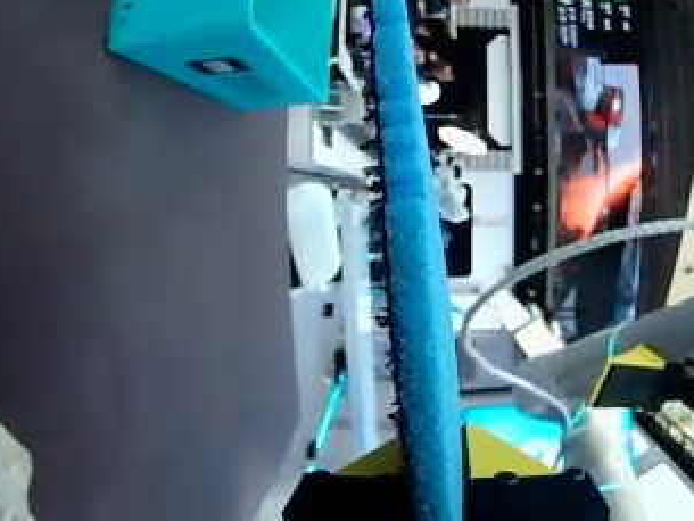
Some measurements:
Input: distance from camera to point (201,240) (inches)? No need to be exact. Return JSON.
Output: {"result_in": 23}
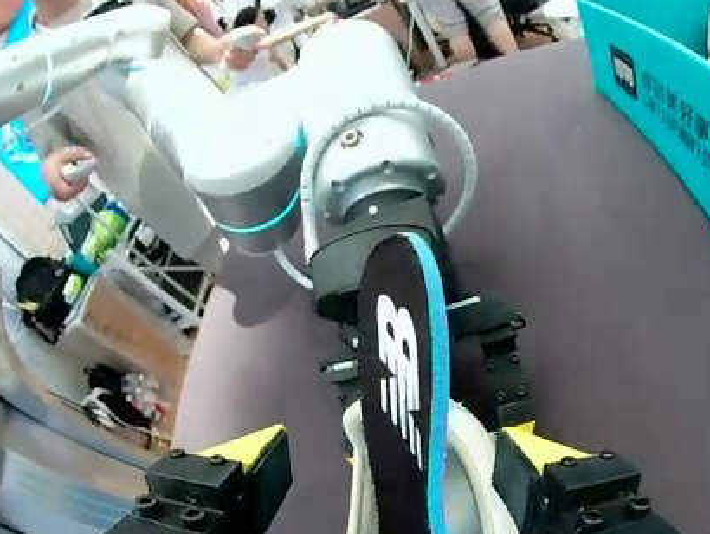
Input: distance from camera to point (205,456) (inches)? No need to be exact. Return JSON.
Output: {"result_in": 3}
